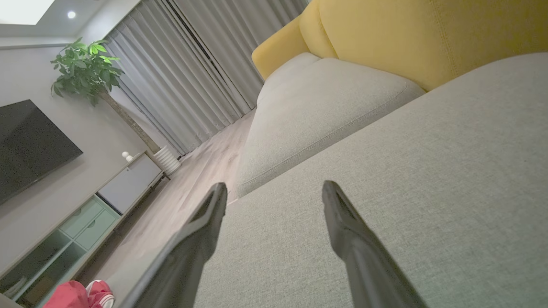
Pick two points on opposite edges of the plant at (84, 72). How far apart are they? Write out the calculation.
Actual size: about 76.9 cm
Edges: (58, 95), (107, 53)
Apparent size = sqrt((107 - 58)^2 + (95 - 53)^2) = 65 px
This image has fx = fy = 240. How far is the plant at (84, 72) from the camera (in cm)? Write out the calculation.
Distance from the camera = focal length * actual size / apparent size = 240 * 76.9 / 65 = 283.9 cm
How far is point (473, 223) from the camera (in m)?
0.18
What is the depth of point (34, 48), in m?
2.69
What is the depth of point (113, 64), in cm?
334.7
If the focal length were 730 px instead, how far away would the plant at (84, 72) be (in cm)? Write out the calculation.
Distance from the camera = focal length * actual size / apparent size = 730 * 76.9 / 65 = 863.6 cm
